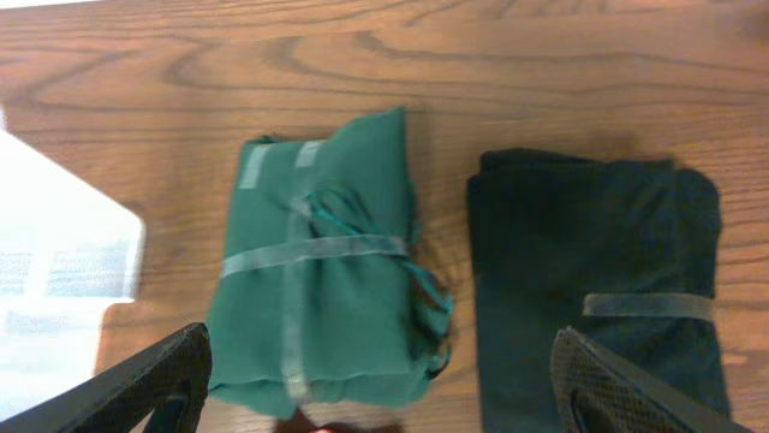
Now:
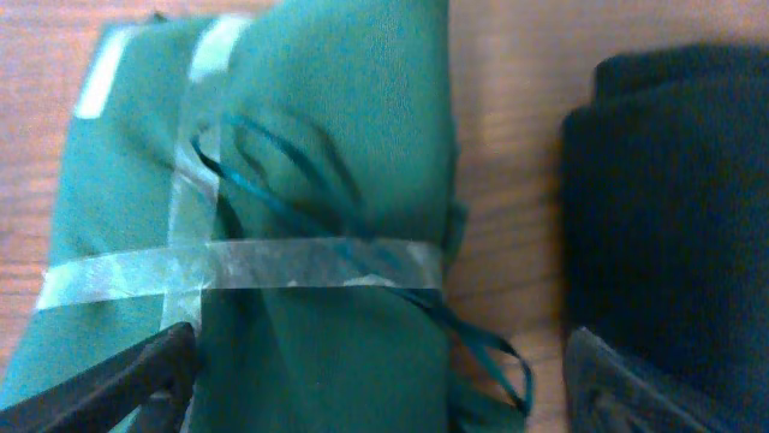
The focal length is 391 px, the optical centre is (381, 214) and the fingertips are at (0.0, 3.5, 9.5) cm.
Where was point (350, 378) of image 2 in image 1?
[368, 292]
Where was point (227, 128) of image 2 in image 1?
[314, 191]
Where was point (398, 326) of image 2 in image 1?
[387, 270]
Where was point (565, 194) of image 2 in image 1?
[469, 218]
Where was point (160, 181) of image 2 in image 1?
[283, 216]
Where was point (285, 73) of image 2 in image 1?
[340, 167]
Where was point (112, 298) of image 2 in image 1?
[261, 267]
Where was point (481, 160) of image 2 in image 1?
[431, 203]
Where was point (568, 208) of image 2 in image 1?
[470, 224]
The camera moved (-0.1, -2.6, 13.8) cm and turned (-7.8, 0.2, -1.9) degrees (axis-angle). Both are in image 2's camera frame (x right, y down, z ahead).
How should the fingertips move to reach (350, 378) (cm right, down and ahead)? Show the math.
Same point in image 1: (368, 292)
Lens distortion: small
With the camera's turn undone = (368, 292) rotated by (7.8, -0.2, 1.9) degrees = (365, 237)
Disparity in y = 237 − 378 = -141 px
Pixels from centre = 237 − 214 = 23 px
Depth = (focal length × move down − pixels from centre × move ahead) / disparity = (391 × (-2.6) − 23 × 13.8) / (-141) = (-1016.6 − 317.4) / (-141) = -1334 / (-141) = 9.5 cm
Right of the camera = (x − centre x) × depth / focal length = (350 − 381) × 9.5 / 391 = -0.8 cm
Down from the camera = (y − centre y) × depth / focal length = (378 − 214) × 9.5 / 391 = 4.0 cm
Offset = (right, down, depth) − fingertips = (-0.8, 4.0, 9.5) − (0.0, 3.5, 9.5) = (-0.8, 0.5, 0.0) cm
Between the fingers? yes
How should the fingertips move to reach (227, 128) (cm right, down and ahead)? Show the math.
Same point in image 1: (314, 191)
Lens distortion: small
With the camera's turn undone = (314, 191) rotated by (7.8, -0.2, 1.9) degrees = (313, 135)
Disparity in x = 313 − 227 = 86 px
Pixels from centre = 313 − 381 = -68 px
Depth = (focal length × move right − pixels from centre × move ahead) / disparity = (391 × (-0.1) − (-68) × 13.8) / 86 = (-39.1 − (-938.4)) / 86 = 899.3 / 86 = 10.5 cm
Right of the camera = (x − centre x) × depth / focal length = (227 − 381) × 10.5 / 391 = -4.1 cm
Down from the camera = (y − centre y) × depth / focal length = (128 − 214) × 10.5 / 391 = -2.3 cm
Offset = (right, down, depth) − fingertips = (-4.1, -2.3, 10.5) − (0.0, 3.5, 9.5) = (-4.1, -5.8, 1.0) cm
Between the fingers? no
